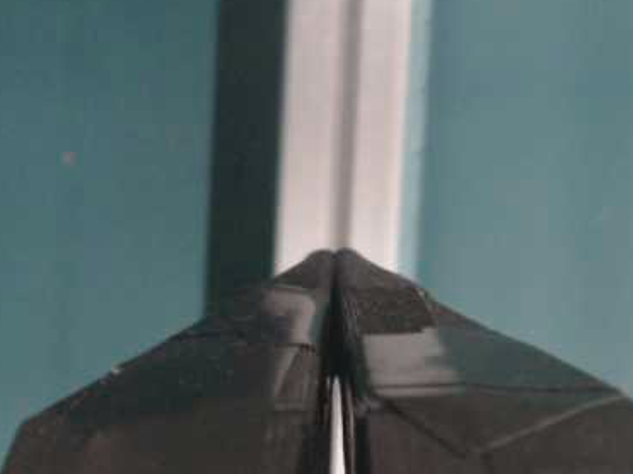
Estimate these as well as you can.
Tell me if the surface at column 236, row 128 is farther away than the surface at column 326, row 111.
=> yes
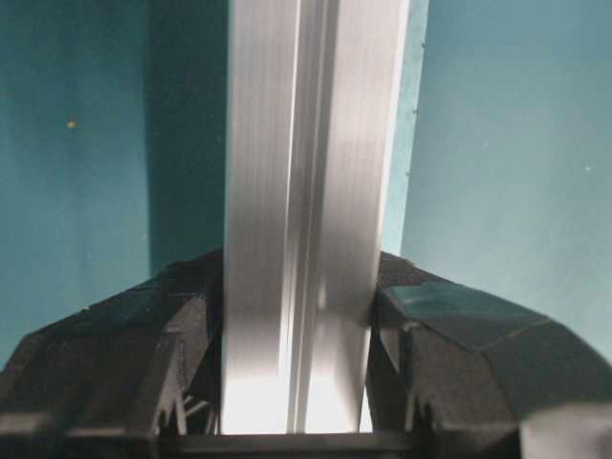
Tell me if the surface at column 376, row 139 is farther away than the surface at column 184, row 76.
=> no
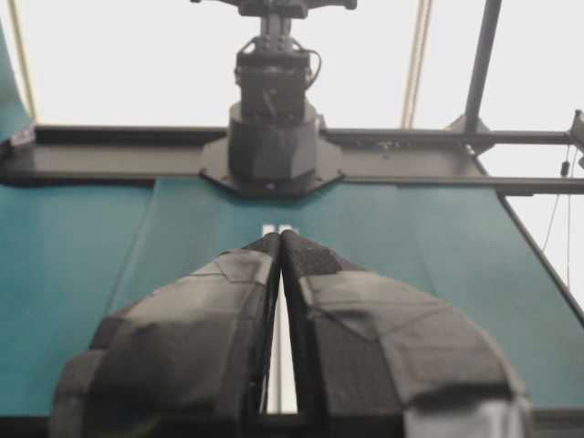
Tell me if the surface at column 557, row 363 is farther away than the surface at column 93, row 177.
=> no
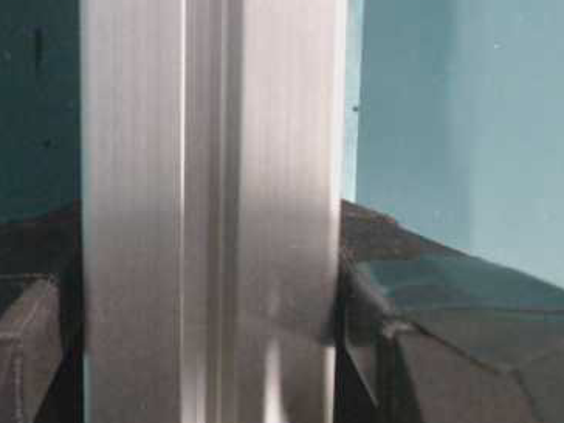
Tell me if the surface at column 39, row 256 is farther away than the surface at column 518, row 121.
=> no
